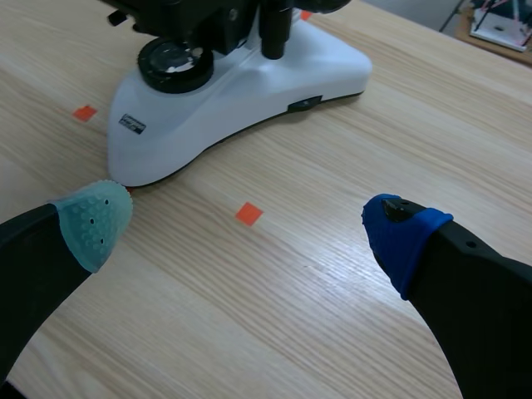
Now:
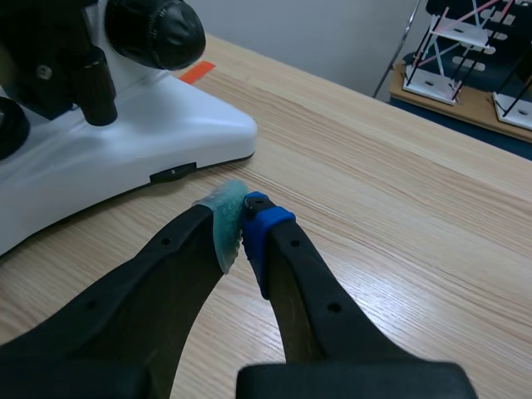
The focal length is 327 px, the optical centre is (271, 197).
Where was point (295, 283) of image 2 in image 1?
on the gripper
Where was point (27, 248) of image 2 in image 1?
[200, 160]
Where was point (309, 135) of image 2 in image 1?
[407, 75]
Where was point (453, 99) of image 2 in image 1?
[524, 45]
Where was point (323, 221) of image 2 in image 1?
[427, 149]
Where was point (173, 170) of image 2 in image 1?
[306, 102]
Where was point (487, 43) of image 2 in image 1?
out of view
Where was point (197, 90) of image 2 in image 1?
[322, 31]
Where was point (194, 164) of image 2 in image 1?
[320, 97]
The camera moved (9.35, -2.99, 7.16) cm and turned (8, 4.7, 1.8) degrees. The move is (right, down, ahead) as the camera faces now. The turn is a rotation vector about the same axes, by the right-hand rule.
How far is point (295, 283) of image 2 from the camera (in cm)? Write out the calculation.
Same point in image 1: it moves with the camera, so can't triangulate
Depth: about 7.6 cm
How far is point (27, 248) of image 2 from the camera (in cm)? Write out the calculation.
Same point in image 1: (200, 160)
Lens distortion: small
Corrected for the turn = (200, 160) rotated by (-8, -4.7, -1.8) degrees = (171, 208)
Disparity in x = 171 - 27 = 144 px
Pixels from centre = 171 - 271 = -100 px
Depth = (focal length * move right - pixels from centre * move ahead) / disparity = (327 * 9.35 - (-100) * 7.16) / 144 = (3057.45 - (-716)) / 144 = 3773.45 / 144 = 26.2 cm
